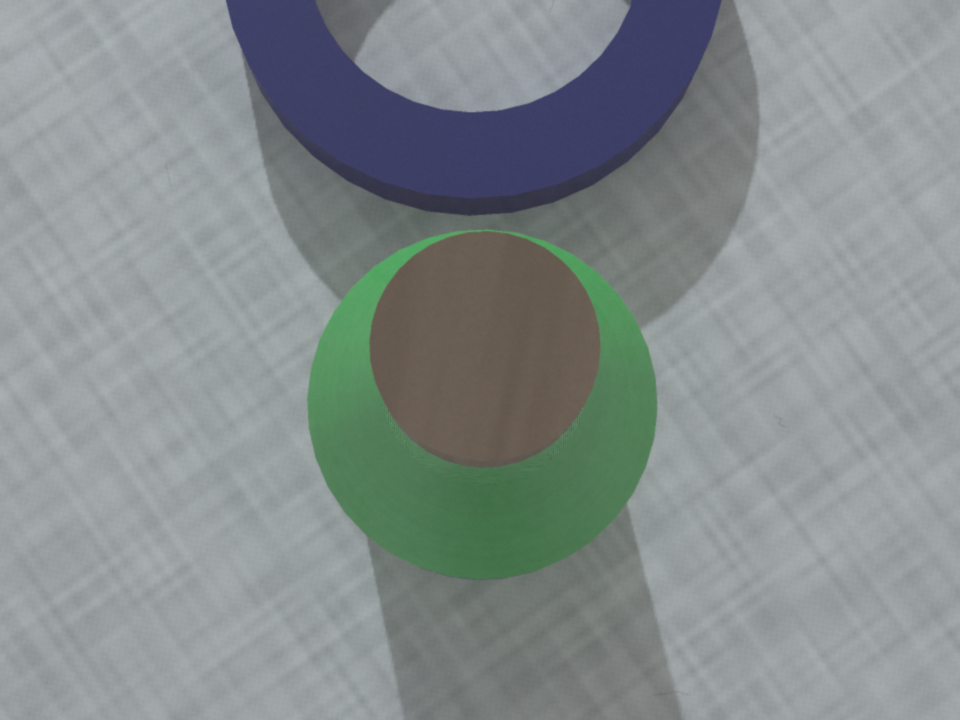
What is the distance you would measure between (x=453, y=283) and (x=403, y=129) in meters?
0.217

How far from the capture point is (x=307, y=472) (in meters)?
0.518

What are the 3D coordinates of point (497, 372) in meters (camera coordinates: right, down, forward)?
(0.002, 0.002, 0.288)

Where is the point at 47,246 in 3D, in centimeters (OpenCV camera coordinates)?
(-10.2, -2.7, 52.3)

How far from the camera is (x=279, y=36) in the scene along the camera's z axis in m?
0.504

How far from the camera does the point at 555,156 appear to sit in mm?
501

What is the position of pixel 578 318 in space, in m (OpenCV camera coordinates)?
(0.013, -0.005, 0.289)

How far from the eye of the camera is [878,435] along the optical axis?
51.9 cm

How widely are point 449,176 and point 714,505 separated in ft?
0.323

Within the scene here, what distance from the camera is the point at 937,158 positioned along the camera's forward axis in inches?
20.69

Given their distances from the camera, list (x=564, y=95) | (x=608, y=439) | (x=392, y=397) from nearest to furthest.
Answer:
(x=392, y=397), (x=608, y=439), (x=564, y=95)

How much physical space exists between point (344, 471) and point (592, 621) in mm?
159

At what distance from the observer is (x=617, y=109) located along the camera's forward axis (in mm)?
502

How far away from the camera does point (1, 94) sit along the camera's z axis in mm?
527

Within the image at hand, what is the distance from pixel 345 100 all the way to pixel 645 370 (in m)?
0.151

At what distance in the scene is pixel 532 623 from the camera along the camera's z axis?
1.688ft

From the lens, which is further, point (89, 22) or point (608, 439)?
point (89, 22)

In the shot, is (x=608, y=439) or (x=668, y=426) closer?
(x=608, y=439)

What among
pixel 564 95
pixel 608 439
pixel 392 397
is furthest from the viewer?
pixel 564 95

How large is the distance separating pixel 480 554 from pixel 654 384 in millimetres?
43

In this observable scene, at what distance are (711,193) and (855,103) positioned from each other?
40mm

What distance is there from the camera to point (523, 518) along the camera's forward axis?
13.98 inches
